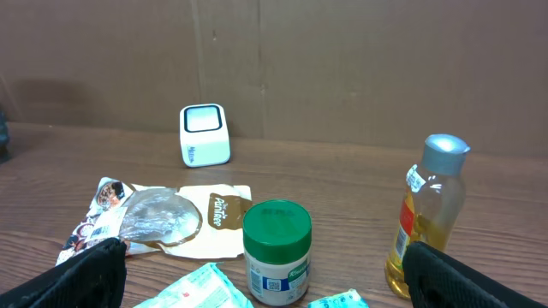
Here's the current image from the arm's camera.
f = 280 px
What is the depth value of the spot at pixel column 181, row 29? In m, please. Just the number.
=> 0.59
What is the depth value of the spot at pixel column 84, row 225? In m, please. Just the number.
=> 0.34
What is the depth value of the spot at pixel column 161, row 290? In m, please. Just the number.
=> 0.29
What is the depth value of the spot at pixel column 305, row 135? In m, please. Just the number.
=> 0.63
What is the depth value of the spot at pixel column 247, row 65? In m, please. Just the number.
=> 0.59
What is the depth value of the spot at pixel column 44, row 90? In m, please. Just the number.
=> 0.75
